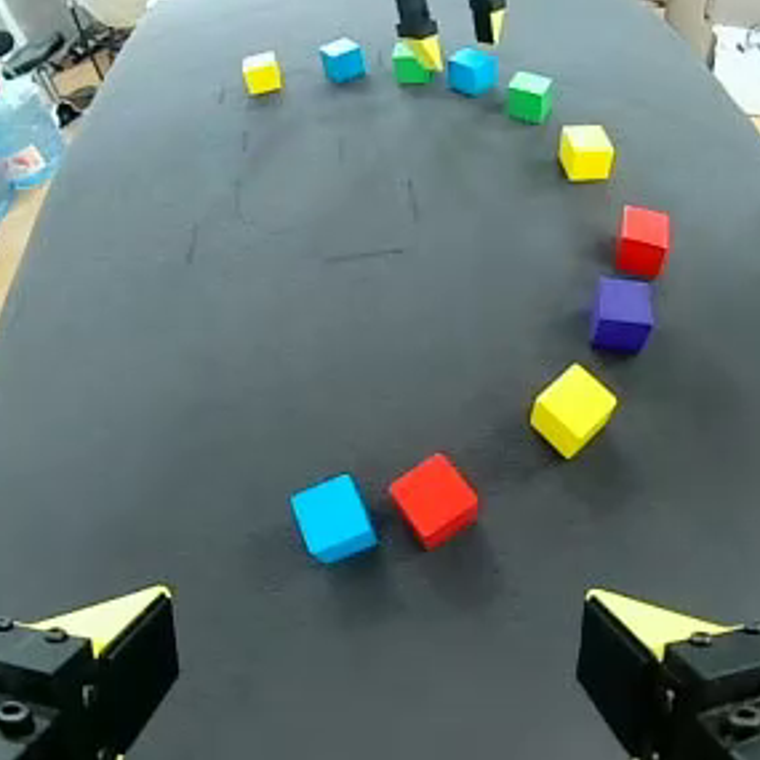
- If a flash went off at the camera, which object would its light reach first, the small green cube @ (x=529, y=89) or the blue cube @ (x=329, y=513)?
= the blue cube
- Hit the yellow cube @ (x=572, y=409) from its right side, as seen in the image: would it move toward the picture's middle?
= yes
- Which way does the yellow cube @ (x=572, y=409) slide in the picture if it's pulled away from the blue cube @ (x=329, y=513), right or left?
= right
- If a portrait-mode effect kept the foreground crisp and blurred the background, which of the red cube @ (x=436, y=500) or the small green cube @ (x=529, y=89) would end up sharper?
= the red cube
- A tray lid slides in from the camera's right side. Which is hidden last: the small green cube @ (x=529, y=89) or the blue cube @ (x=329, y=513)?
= the blue cube
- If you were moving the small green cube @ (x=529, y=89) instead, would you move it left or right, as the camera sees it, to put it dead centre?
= left
